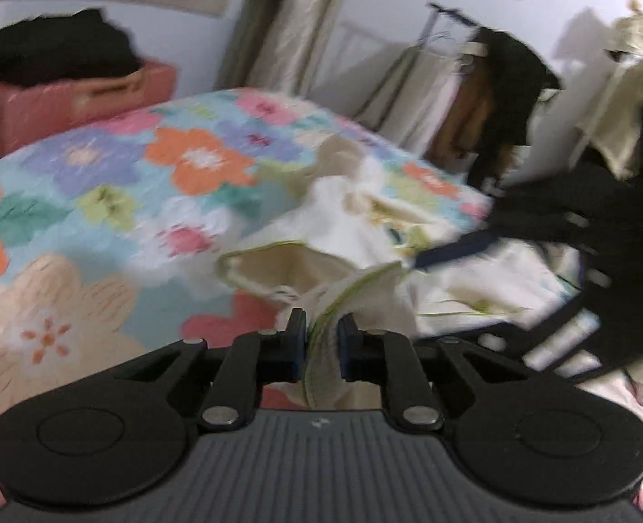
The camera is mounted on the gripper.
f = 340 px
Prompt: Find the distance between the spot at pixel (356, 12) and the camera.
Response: Somewhere near 1.257 m.

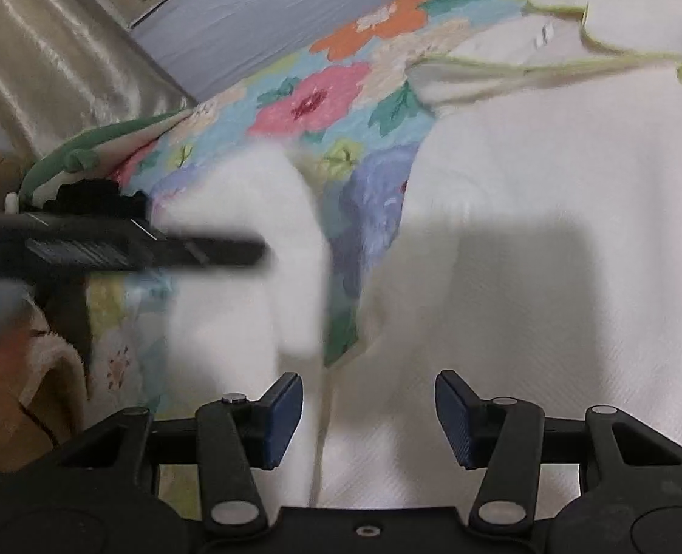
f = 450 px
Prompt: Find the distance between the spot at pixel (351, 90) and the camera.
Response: Somewhere near 0.465 m.

